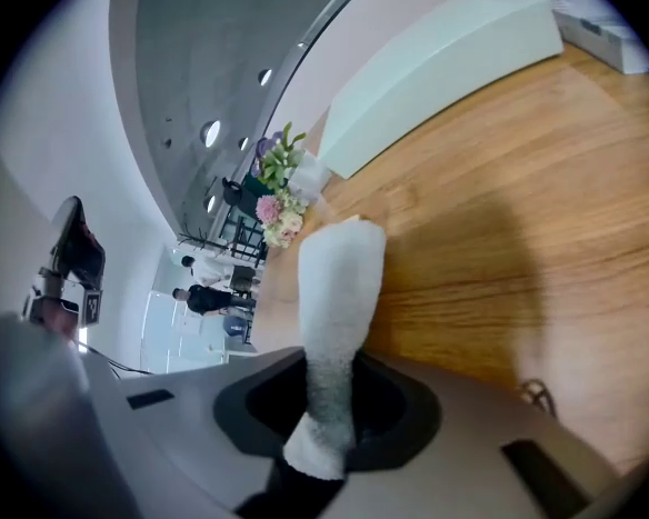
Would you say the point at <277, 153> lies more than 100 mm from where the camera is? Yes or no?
yes
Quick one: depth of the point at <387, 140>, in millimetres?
179 mm
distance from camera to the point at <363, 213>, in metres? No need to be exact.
0.20 m
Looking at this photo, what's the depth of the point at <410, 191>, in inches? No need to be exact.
6 in
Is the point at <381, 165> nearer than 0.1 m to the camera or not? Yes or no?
no
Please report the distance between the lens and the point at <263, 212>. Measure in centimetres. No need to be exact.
37 cm
